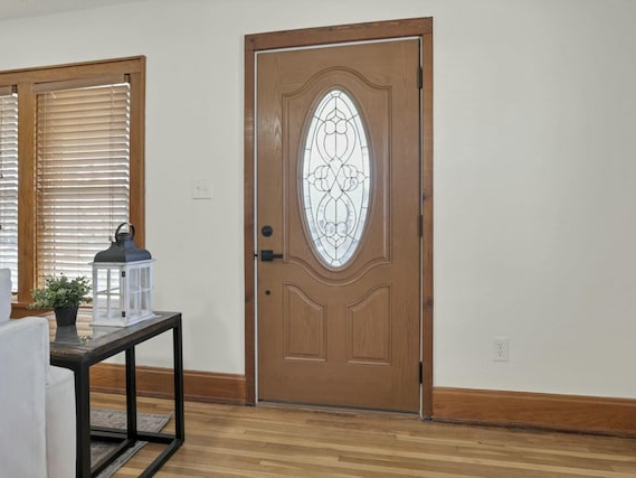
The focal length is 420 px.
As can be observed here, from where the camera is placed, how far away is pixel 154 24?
8.95 feet

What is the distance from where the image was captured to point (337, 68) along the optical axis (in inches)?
97.7

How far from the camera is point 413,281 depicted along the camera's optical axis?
2416 millimetres

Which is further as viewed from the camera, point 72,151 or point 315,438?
point 72,151

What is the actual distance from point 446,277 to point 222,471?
1.48m

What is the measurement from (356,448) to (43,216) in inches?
102

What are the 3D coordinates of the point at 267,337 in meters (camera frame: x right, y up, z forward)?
(-0.31, -0.61, 2.60)

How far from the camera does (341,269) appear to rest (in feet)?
8.19

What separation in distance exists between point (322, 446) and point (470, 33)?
2.32 m

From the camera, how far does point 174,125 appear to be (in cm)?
270

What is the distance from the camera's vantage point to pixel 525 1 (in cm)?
225

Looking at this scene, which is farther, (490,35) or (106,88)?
(106,88)

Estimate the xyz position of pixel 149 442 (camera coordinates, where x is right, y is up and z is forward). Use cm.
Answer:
(-85, -102, 214)

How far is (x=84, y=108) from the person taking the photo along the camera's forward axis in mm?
2889

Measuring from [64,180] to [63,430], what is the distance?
2.03m

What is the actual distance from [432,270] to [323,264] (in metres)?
0.63

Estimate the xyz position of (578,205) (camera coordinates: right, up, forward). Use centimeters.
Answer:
(139, 18, 222)

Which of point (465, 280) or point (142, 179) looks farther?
point (142, 179)

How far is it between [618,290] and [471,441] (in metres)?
1.11

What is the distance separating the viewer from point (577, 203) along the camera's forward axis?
87.3 inches

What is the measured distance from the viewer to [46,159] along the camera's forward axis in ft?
9.78
